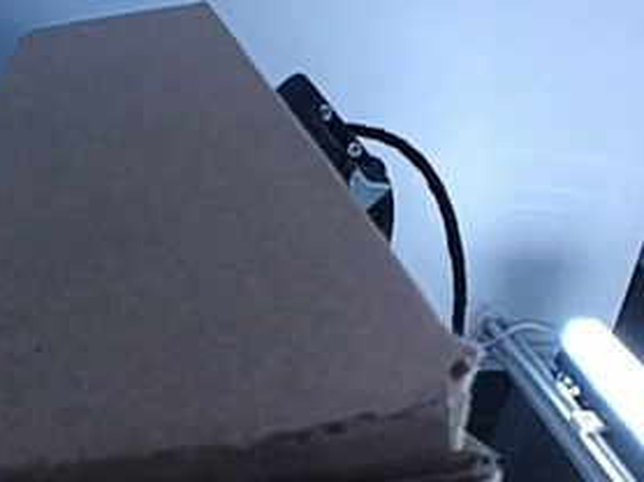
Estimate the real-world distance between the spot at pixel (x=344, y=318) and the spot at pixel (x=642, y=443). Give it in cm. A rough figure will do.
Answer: approx 80 cm
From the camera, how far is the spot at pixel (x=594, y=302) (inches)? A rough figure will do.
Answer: Roughly 41 in from the viewpoint.
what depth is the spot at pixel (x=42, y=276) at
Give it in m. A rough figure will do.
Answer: 0.07 m from the camera.
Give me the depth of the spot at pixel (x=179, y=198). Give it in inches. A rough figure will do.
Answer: Looks like 3 in.
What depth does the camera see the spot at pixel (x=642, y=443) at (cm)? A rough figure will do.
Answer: The spot at pixel (x=642, y=443) sits about 77 cm away.
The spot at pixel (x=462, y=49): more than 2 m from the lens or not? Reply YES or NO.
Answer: NO
